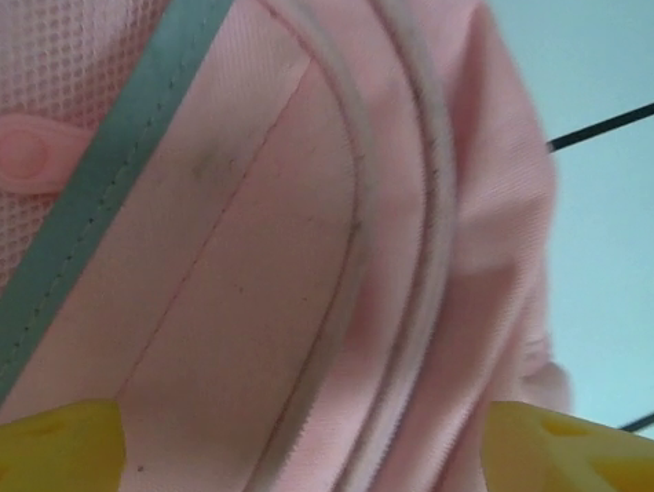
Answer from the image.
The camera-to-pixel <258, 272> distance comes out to 10.9 centimeters.
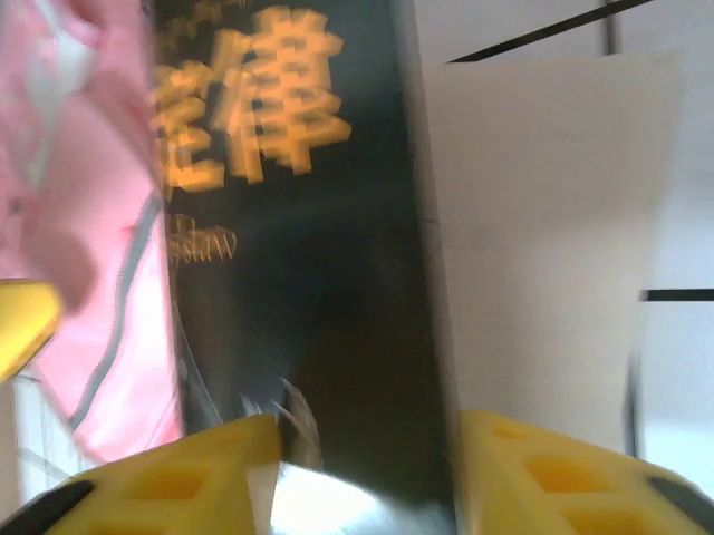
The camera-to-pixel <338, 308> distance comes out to 8.1 centimeters.
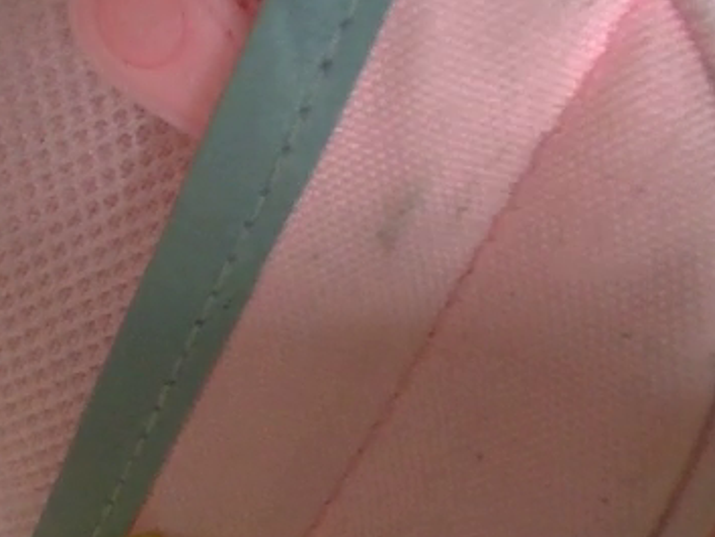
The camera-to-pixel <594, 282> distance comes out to 8.2 centimeters.
